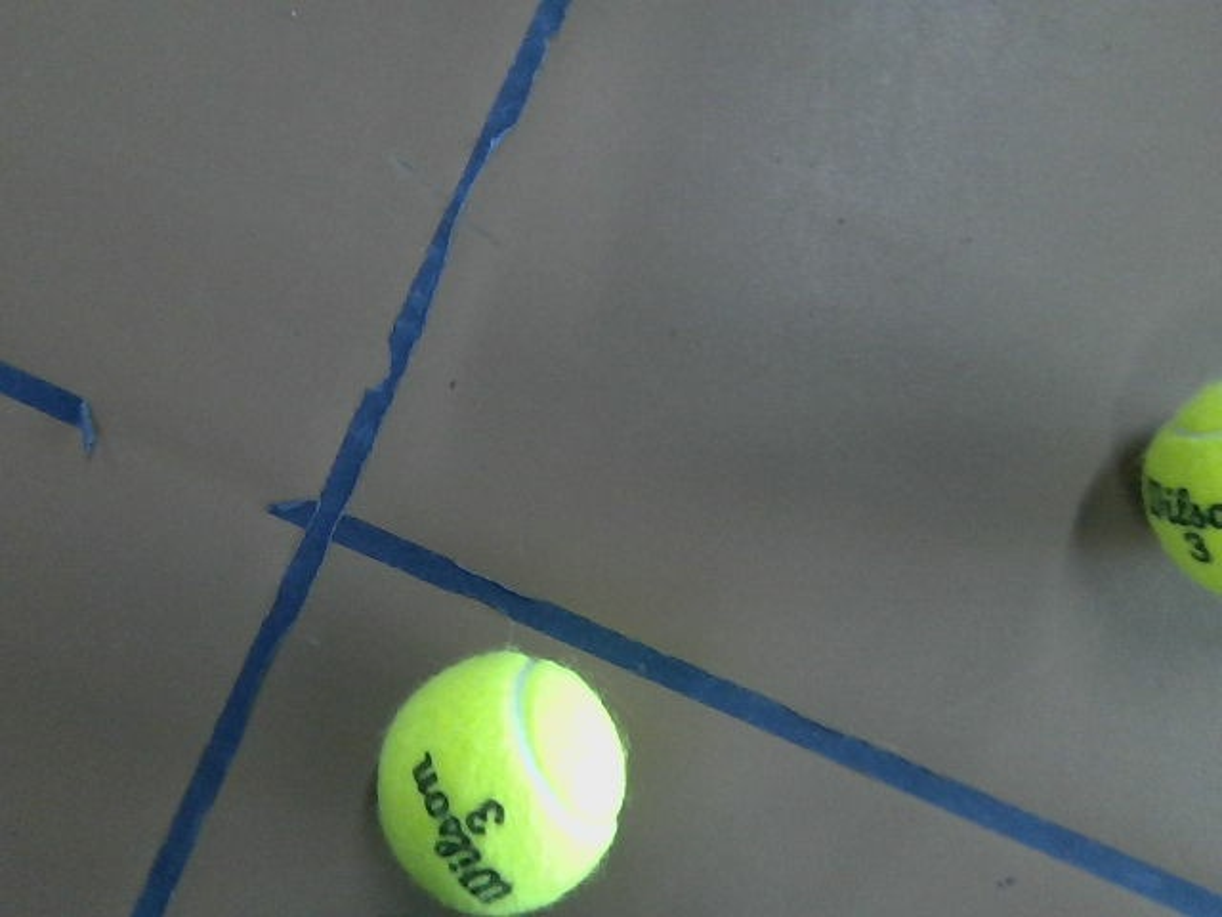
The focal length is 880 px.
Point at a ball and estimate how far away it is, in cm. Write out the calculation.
Pixel: (503, 755)
Edges: (410, 874), (592, 692)
Span in the image = sqrt((592 - 410)**2 + (874 - 692)**2) = 257 px
True span ~ 6.6 cm
Depth = focal length * true span / span in the image = 880 * 6.6 / 257 = 22.6 cm
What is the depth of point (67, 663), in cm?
29.3
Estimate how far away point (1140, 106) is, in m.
0.289
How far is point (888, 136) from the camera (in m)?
0.291
